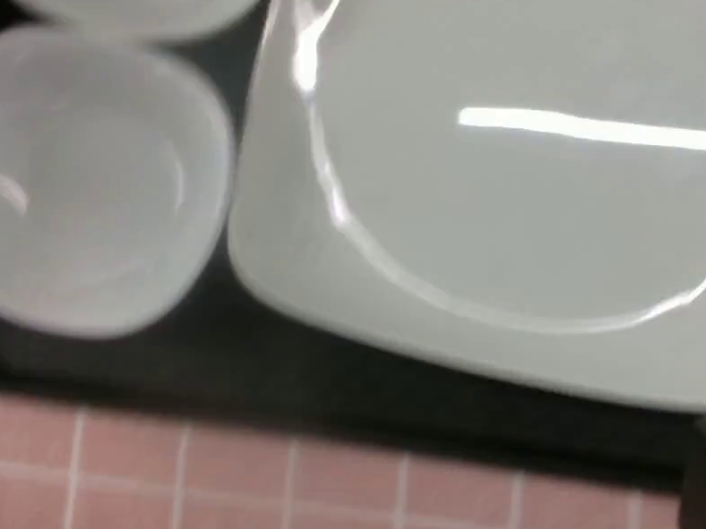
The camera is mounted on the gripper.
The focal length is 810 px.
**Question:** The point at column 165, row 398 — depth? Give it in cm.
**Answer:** Roughly 36.7 centimeters from the viewpoint.

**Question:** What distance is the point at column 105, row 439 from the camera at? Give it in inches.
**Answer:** It's 14.8 inches away.

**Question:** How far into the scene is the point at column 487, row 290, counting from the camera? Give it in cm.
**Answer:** It's roughly 34.2 centimeters from the lens.

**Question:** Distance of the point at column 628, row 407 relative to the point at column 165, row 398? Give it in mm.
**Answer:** Somewhere around 200 millimeters.

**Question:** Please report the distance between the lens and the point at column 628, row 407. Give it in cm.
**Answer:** The depth is 33.1 centimeters.

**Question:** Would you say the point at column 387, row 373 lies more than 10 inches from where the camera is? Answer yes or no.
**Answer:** Yes.

